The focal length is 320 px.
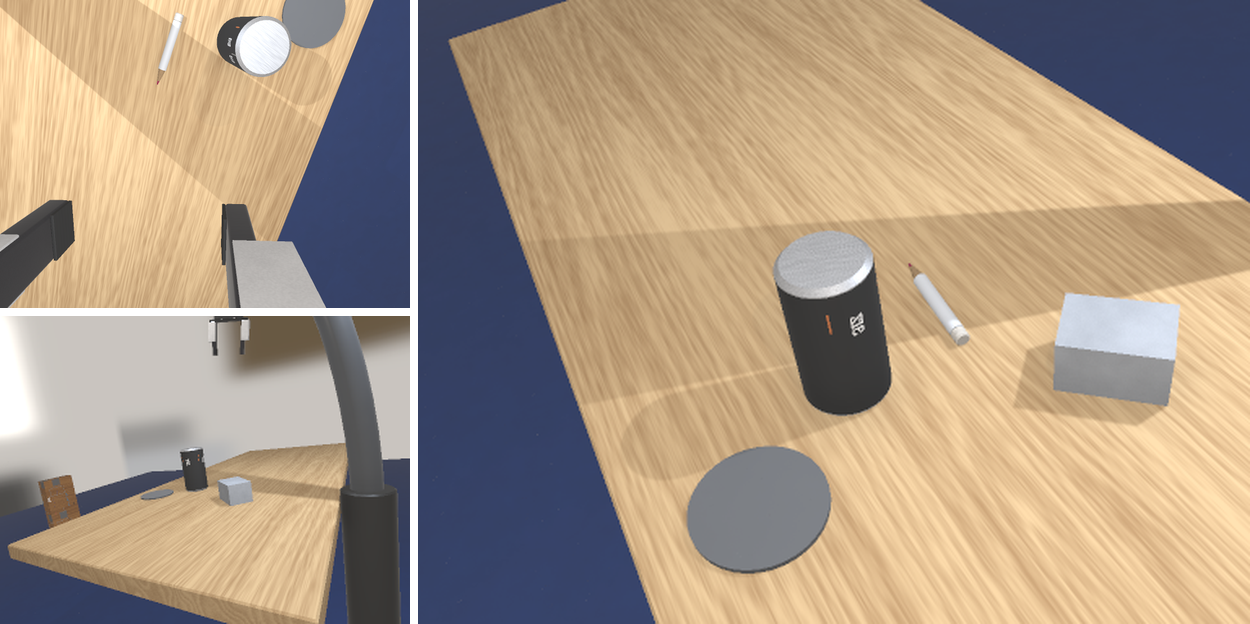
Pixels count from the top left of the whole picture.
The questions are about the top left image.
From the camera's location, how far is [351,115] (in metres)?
1.36

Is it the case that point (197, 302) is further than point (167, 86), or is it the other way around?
point (197, 302)

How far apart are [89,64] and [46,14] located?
3.12 inches

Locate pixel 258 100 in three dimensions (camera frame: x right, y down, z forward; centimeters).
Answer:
(8.6, -8.4, 51.2)

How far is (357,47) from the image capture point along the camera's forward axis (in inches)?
49.27

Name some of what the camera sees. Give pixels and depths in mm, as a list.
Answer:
- marker (170, 45): 448 mm
- can (255, 44): 357 mm
- coaster (312, 20): 472 mm

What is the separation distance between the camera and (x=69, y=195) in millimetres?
524

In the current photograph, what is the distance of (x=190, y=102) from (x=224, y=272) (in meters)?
0.35

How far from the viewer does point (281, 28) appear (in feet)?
1.16

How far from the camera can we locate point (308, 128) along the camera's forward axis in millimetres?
543

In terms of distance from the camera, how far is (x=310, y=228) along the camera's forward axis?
5.132ft

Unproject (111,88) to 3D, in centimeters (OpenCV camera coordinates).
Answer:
(-13.7, -9.6, 47.0)

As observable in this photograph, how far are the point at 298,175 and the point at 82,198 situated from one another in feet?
1.23

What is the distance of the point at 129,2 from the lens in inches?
16.96

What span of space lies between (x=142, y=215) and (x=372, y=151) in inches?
49.17

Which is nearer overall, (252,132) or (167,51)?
(167,51)

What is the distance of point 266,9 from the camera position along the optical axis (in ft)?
1.51

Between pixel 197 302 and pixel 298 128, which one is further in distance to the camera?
pixel 197 302
